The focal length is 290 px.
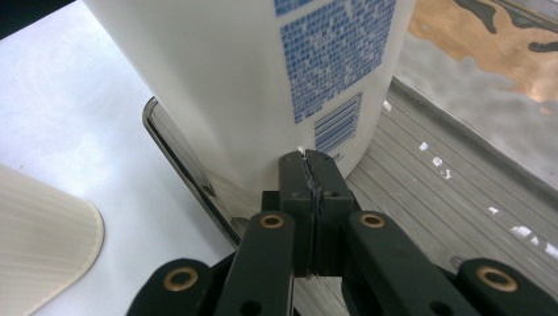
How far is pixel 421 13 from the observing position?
158mm

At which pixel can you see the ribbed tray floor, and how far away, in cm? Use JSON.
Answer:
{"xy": [446, 191], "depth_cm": 16.2}

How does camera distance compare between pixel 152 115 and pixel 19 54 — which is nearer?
pixel 152 115

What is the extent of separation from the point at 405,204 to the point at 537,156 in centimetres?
7.5

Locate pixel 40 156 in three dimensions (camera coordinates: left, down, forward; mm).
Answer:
(170, -2, 202)

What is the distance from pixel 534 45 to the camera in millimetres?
125

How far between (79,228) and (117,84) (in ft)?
0.399

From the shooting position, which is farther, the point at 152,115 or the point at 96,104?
the point at 96,104

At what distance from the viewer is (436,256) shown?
0.486 ft

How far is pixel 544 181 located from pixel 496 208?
0.032 metres

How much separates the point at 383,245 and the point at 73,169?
21.0cm

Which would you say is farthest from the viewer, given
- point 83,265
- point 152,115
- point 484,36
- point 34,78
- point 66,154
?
point 34,78

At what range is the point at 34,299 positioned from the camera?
150 mm

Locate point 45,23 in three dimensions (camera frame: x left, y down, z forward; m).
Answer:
(0.222, -0.130, 0.271)

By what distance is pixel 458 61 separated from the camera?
158mm

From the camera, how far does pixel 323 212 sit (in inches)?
3.07

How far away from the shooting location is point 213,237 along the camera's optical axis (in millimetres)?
164

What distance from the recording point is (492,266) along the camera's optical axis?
0.193 feet

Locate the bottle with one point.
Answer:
(263, 79)
